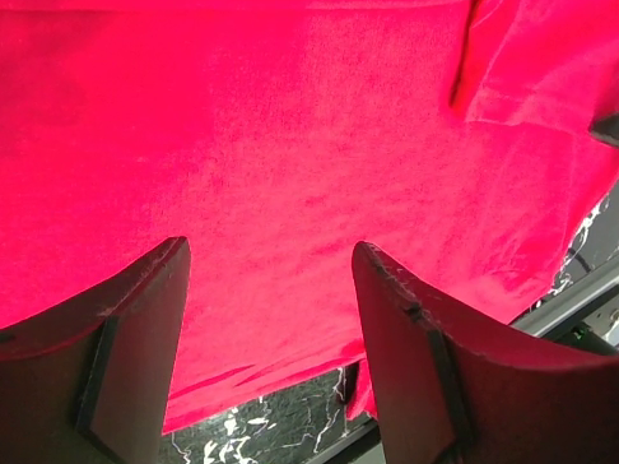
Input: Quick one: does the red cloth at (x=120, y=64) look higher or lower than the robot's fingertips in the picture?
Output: higher
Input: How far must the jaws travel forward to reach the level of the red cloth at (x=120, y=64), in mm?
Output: 64 mm
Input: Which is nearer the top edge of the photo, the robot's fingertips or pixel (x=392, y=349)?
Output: the robot's fingertips
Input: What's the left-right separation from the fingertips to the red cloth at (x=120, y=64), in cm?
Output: 5.4 cm left
